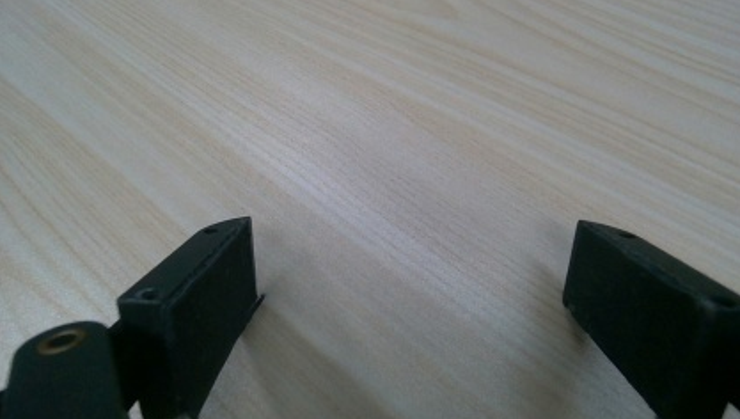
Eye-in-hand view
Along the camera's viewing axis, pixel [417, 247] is 0.110m out.
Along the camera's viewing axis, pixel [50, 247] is 0.110m out.
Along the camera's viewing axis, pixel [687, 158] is 0.123m out.
